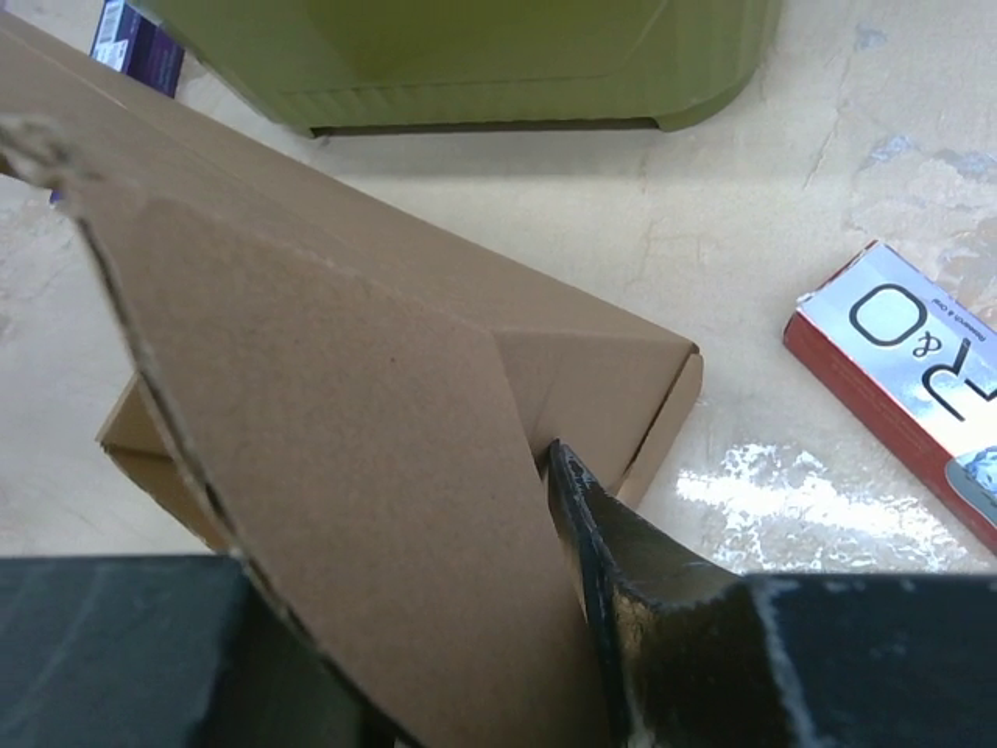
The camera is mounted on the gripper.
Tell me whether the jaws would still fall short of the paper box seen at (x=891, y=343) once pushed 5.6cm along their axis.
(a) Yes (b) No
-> (a)
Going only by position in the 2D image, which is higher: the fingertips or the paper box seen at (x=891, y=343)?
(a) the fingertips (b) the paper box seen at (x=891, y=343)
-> (b)
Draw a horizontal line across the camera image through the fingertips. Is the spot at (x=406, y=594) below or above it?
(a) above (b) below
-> (b)
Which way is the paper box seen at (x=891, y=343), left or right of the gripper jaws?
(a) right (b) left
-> (a)
